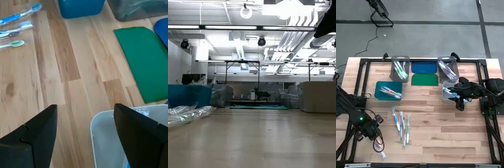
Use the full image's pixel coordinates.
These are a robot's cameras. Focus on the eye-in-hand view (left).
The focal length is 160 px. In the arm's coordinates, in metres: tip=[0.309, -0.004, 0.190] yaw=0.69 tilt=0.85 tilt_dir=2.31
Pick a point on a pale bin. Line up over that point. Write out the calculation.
Pale bin: pixel (105, 141)
Going straight down, the gripper lands at: (85, 143)
Gap right in the image ~ 0.036 m
Gap up in the image ~ 0.005 m
Image right, in the arm's axes = (cos(yaw), sin(yaw)) = (cos(0.69), sin(0.69)) = (0.771, 0.637)
Image up, in the arm's axes = (-sin(yaw), cos(yaw)) = (-0.637, 0.771)
Move = gap right * image right + gap up * image up = 0.036 * (0.771, 0.637) + 0.005 * (-0.637, 0.771) = (0.025, 0.027) m
Goal = tip + move = (0.309, -0.004) + (0.025, 0.027) = (0.334, 0.023) m
Length of the move = sqrt(0.025**2 + 0.027**2) = 0.037 m
Lined up already (within 0.02 m)? 0.037 >= 0.02, so no
